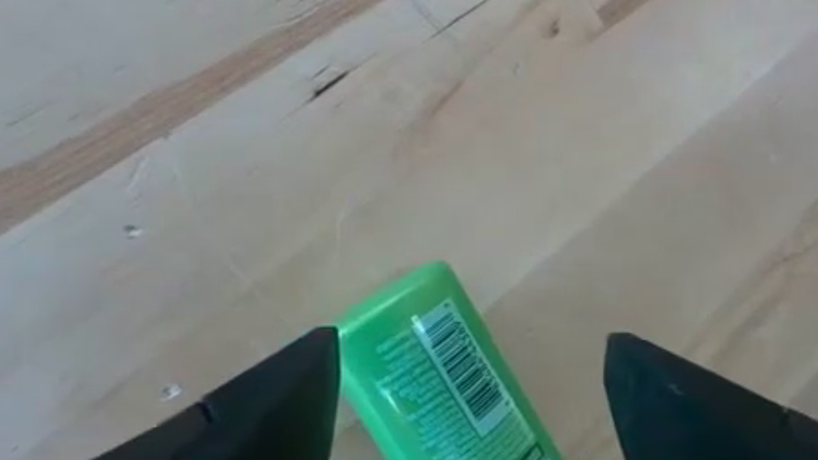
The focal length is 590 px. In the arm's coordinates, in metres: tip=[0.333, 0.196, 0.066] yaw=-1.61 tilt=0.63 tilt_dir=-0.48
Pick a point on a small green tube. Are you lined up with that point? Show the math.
Small green tube: pixel (464, 424)
Going straight down, the gripper lands at: (431, 372)
Offset right in the image ≈ 0.008 m
Offset up in the image ≈ -0.012 m
Image right, in the arm's axes = (cos(yaw), sin(yaw)) = (cos(-1.61), sin(-1.61)) = (-0.039, -0.999)
Image up, in the arm's axes = (-sin(yaw), cos(yaw)) = (0.999, -0.039)
Move = offset right · image right + offset up · image up = 0.008 · (-0.039, -0.999) + (-0.012) · (0.999, -0.039) = (-0.012, -0.008) m
Goal = tip + move = (0.333, 0.196) + (-0.012, -0.008) = (0.321, 0.188) m
Length of the move = √((-0.012)² + (-0.008)²) = 0.014 m
Lined up (within 0.02 m)? 0.014 < 0.02, so yes
